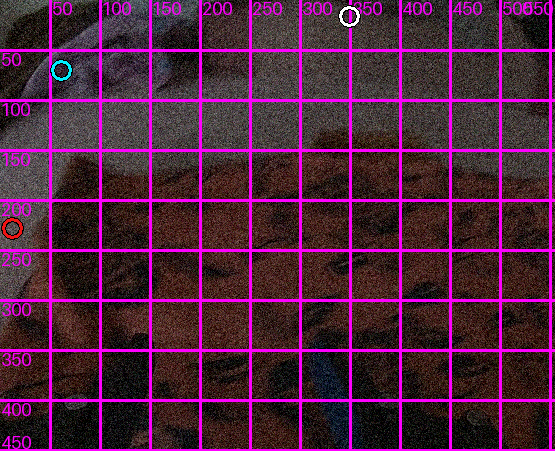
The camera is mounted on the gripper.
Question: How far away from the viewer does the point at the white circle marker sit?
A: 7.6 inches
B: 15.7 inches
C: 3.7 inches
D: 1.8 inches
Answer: B

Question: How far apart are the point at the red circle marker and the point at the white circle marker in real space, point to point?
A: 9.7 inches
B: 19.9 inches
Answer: B

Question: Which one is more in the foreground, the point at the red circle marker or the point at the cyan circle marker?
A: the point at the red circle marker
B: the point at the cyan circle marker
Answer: A

